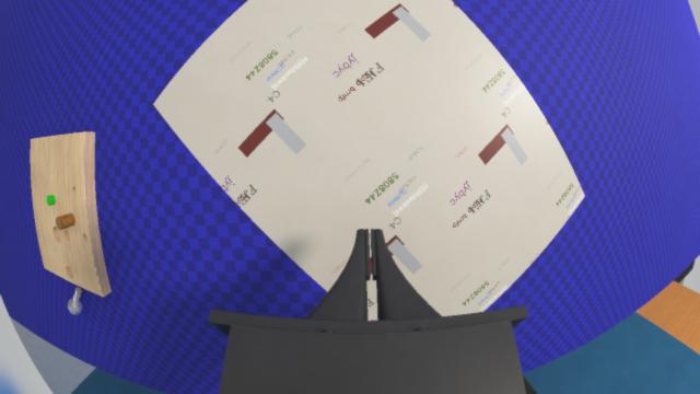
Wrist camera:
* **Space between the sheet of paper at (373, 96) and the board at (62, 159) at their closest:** 7.7 centimeters
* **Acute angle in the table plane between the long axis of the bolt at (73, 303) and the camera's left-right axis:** 46 deg
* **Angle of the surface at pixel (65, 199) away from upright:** 90 deg
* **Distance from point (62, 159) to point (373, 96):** 28.1 centimeters
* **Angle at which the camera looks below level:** 81 deg
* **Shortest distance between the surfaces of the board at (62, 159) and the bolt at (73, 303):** 0.6 centimeters
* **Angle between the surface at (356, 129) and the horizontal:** 0 deg
